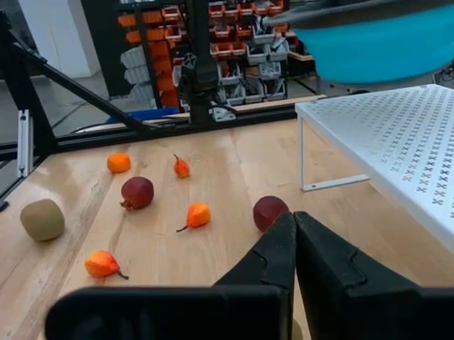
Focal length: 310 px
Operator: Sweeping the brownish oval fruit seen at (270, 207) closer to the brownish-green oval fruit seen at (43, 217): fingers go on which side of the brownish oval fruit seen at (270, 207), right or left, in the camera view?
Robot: Right.
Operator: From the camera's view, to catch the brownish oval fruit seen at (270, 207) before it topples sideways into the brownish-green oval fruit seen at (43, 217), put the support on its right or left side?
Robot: Left.
